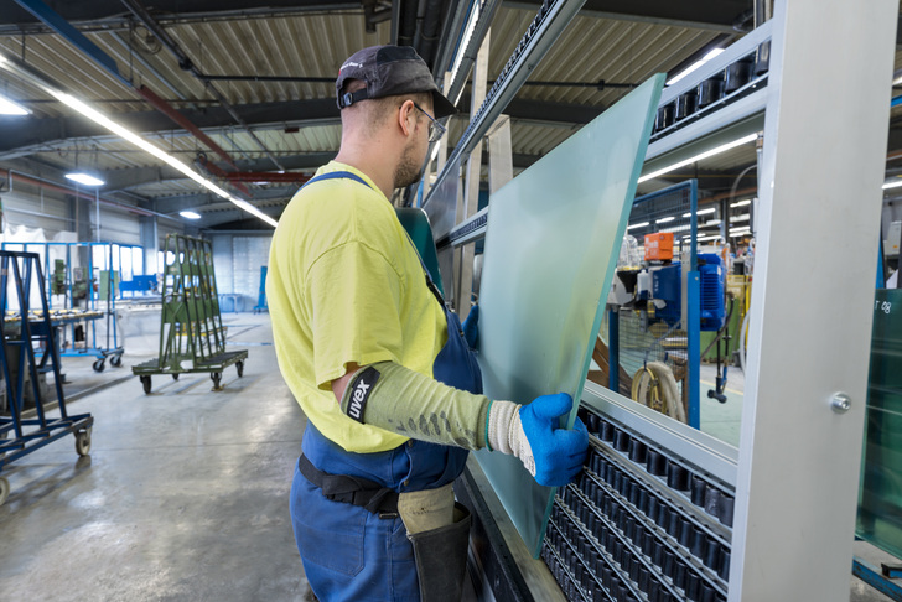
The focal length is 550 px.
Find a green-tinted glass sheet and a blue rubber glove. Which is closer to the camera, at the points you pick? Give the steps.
Green-tinted glass sheet: pixel (555, 279), depth ≈ 109.8 cm
Blue rubber glove: pixel (554, 440), depth ≈ 91.8 cm
Compare the depths: 91.8 < 109.8
Closer to the camera: blue rubber glove
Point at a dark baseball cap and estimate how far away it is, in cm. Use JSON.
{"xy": [389, 77], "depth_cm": 126.2}
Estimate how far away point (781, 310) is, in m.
0.674
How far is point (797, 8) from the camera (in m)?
0.656
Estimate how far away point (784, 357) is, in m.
0.680
